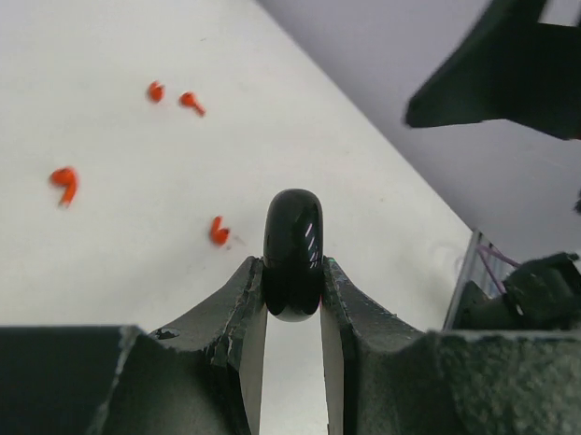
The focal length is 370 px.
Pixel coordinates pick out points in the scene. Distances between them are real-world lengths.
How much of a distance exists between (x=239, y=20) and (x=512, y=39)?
588mm

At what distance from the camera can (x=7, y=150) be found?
0.873 ft

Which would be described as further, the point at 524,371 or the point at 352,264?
the point at 352,264

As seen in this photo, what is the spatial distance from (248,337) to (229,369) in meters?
0.022

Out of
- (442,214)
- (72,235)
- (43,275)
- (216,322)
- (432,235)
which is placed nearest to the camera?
(216,322)

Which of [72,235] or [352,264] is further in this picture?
[352,264]

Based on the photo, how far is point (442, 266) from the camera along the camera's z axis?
55.2 cm

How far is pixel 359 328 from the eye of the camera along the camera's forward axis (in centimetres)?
7.7

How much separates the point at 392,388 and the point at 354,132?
646 millimetres

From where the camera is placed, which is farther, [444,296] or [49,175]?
[444,296]

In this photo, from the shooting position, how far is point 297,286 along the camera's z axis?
11.7cm

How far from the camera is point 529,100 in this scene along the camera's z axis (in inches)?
7.64

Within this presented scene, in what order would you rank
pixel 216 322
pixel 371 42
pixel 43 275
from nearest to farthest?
pixel 216 322 → pixel 43 275 → pixel 371 42

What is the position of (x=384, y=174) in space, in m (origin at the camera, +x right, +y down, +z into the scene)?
(0.160, -0.074, 0.625)

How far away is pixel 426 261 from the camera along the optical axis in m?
0.533

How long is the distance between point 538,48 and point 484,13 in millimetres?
37

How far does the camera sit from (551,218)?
666mm

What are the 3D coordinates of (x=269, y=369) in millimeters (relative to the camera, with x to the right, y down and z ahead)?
(-16, 118, 284)

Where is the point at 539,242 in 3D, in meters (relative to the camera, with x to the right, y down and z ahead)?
(0.477, 0.047, 0.690)

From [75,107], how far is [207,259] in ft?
0.593

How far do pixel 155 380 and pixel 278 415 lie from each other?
257mm

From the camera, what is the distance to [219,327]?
0.254ft

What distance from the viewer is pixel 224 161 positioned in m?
0.401
